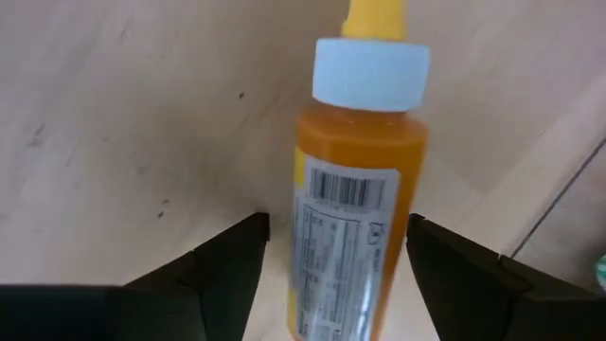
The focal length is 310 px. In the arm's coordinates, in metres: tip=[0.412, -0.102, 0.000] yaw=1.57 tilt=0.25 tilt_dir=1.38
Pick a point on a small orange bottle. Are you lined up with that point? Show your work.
Small orange bottle: at (355, 198)
Spot straight below the gripper: (334, 227)
Gap right in the image ≈ -0.003 m
Gap up in the image ≈ 0.024 m
Image right, in the arm's axes = (cos(yaw), sin(yaw)) = (cos(1.57), sin(1.57)) = (0.001, 1.000)
Image up, in the arm's axes = (-sin(yaw), cos(yaw)) = (-1.000, 0.001)
Move = gap right * image right + gap up * image up = -0.003 * (0.001, 1.000) + 0.024 * (-1.000, 0.001) = (-0.024, -0.003) m
Target = tip + move = (0.412, -0.102) + (-0.024, -0.003) = (0.388, -0.105) m
Length of the move = sqrt((-0.024)^2 + (-0.003)^2) = 0.024 m
Lined up (within 0.02 m)? 0.024 >= 0.02, so no
